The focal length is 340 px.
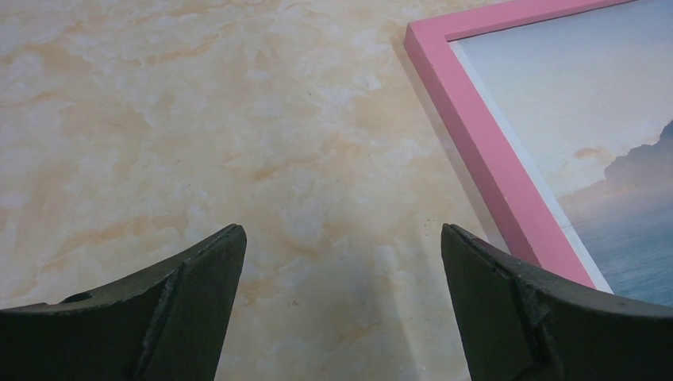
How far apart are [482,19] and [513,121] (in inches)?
3.58

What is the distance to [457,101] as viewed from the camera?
220 mm

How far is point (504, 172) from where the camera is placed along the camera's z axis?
0.646ft

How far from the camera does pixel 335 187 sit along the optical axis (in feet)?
0.69

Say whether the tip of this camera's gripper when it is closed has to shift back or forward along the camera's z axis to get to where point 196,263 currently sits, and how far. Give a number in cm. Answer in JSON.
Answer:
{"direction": "back", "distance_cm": 4.6}

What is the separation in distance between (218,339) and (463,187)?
6.19 inches

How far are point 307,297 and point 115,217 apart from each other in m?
0.13

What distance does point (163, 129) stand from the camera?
0.766ft

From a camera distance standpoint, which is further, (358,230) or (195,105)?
(195,105)

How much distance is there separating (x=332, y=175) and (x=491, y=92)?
12.9 centimetres

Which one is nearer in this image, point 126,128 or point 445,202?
point 445,202

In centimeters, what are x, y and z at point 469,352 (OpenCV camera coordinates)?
(4.5, 5.7, 11.9)

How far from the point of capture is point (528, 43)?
26.4cm

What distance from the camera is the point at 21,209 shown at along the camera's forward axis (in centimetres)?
20.8

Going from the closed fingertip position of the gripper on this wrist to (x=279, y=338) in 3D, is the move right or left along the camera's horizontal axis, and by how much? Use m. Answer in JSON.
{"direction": "left", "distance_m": 0.032}

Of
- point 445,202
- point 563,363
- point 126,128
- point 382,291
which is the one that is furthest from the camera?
point 126,128

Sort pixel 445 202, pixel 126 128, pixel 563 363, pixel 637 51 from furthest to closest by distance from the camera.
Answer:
pixel 637 51, pixel 126 128, pixel 445 202, pixel 563 363

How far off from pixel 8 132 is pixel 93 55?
8.1cm

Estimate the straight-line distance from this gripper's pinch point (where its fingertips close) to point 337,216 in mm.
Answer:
54

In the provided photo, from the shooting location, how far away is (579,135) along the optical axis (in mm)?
225

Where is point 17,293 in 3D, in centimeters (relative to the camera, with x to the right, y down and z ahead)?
(-17.8, 5.6, 18.6)

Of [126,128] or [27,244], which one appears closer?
[27,244]

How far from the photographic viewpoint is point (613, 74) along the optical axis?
248mm

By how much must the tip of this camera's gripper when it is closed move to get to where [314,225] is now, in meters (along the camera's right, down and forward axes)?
(-0.016, 0.001, 0.052)

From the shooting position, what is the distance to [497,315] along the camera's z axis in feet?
0.32

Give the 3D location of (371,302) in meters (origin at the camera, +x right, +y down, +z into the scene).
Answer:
(0.016, 0.059, 0.180)

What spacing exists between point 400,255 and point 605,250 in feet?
0.38
